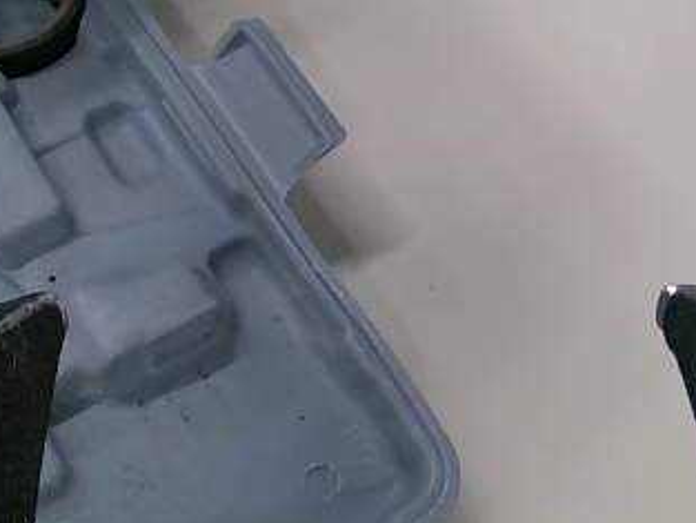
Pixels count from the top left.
How much extra depth does the surface at (459, 323) have over the surface at (32, 328)?
A. 21.5cm
B. 12.7cm
C. 7.5cm

B

How much extra depth does the surface at (181, 506) have over the surface at (23, 308)?
A. 14.6cm
B. 9.0cm

B

How much extra depth does the surface at (201, 41) have over the surface at (223, 348)?
A. 4.9cm
B. 9.4cm

A

If you stretched a string from the surface at (459, 323) straight to the surface at (181, 506), how long would it be?
A. 8.1cm
B. 13.6cm

A

Next, the distance between the surface at (23, 308) and the surface at (32, 328).

0.2cm

How far would I have to move to get from the surface at (201, 41) to the surface at (223, 348) in a straight line?
A. 9.6cm
B. 5.6cm

A

What depth would a depth sensor at the camera report for the surface at (10, 12)?
A. 22.4cm
B. 39.2cm

A

